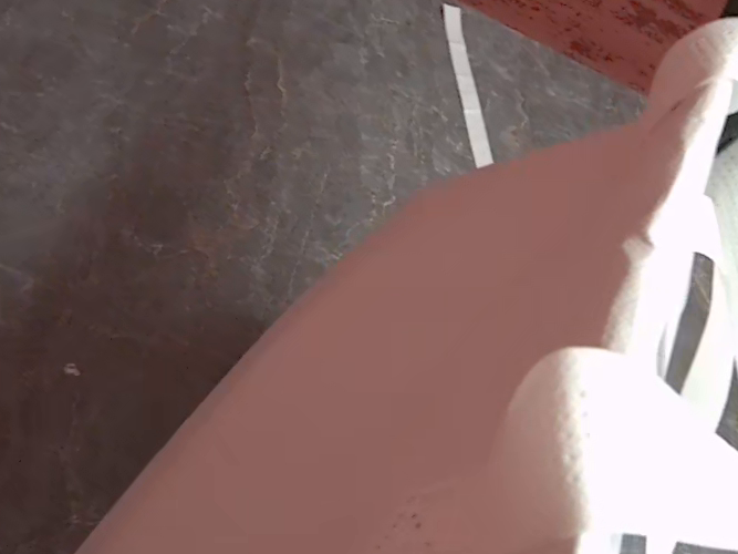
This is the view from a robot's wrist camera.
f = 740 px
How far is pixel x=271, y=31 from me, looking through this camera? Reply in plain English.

Along the camera's viewing axis, pixel x=271, y=31 is 22.4 inches out.

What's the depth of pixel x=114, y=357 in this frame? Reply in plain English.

Relative to the camera, pixel x=114, y=357 sits at a depth of 15.1 inches.

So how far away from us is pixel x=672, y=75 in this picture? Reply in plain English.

The distance from the camera to pixel x=672, y=75 is 6.8 inches.

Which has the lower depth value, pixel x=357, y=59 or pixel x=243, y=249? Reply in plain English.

Of pixel x=357, y=59 and pixel x=243, y=249, the lower depth value goes to pixel x=243, y=249.

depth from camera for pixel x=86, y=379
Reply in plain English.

In camera coordinates, pixel x=86, y=379 has a depth of 14.7 inches.

